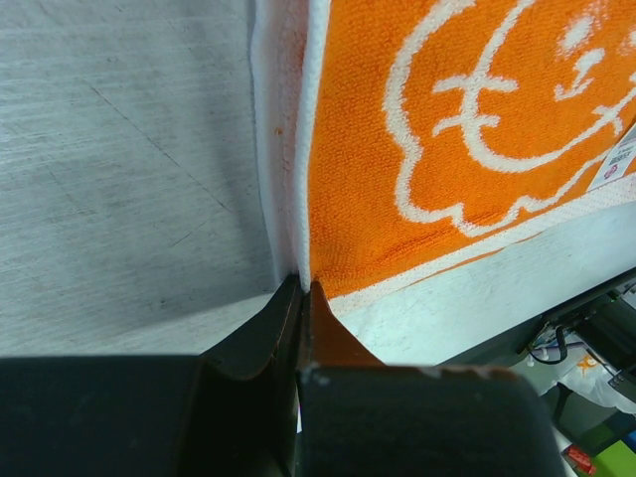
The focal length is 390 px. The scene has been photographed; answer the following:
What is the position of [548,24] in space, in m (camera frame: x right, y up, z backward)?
(0.070, 0.066, -0.116)

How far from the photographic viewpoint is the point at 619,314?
0.398 metres

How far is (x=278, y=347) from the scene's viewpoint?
82 mm

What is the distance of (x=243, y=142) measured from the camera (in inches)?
3.98

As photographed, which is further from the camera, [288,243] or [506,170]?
[506,170]

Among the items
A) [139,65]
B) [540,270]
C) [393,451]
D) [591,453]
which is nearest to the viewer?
[393,451]

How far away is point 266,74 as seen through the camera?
9.0cm

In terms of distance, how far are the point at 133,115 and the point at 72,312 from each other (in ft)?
0.207

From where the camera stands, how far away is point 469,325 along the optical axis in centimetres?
29.4

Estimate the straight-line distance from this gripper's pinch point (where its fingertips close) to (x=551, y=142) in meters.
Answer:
0.118

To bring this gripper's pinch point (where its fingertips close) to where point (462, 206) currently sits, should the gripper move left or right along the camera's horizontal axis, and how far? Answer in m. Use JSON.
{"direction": "right", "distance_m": 0.066}

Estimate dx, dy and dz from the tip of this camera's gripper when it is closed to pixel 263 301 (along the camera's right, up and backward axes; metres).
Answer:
(-0.015, -0.006, -0.002)

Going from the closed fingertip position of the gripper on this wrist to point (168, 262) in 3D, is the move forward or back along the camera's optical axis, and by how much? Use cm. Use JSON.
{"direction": "back", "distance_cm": 3.3}

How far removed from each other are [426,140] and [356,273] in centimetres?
5.8

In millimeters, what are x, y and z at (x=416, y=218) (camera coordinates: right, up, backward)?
(39, 10, -151)

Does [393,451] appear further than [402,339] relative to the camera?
No

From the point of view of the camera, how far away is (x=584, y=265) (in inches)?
13.12

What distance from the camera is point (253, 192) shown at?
11.4 cm

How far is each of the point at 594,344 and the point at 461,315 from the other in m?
0.250

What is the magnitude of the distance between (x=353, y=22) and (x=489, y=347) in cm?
35.3

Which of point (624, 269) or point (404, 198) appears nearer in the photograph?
point (404, 198)

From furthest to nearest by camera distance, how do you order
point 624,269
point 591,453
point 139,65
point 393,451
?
point 591,453 > point 624,269 > point 139,65 > point 393,451

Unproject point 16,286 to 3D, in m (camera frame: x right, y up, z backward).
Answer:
(-0.076, -0.011, -0.098)

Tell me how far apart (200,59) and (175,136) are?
0.73 inches

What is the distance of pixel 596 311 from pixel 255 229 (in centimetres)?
43.2

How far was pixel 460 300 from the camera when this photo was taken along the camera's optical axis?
25.0cm

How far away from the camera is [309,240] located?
131mm
